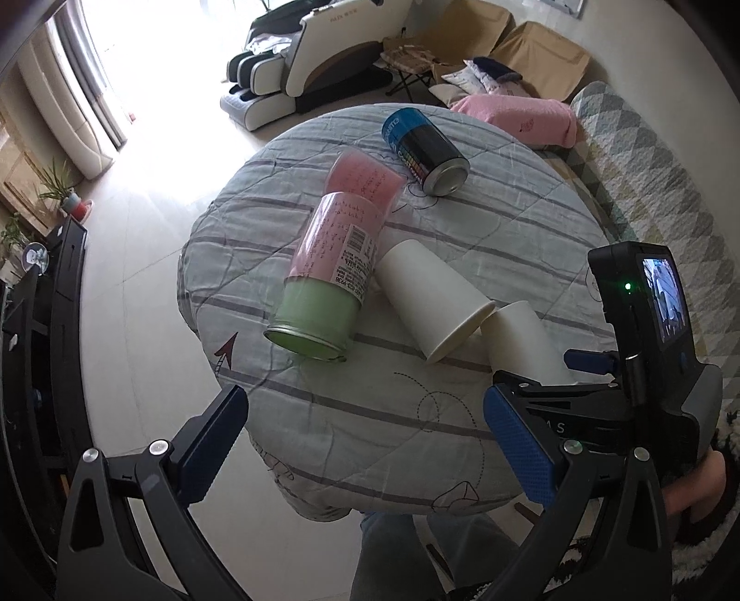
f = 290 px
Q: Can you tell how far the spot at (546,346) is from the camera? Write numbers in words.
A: twenty centimetres
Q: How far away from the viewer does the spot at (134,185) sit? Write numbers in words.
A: one hundred twenty-eight centimetres
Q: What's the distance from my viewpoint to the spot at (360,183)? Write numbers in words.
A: twenty-six centimetres
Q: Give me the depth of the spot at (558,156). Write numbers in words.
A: ninety-two centimetres
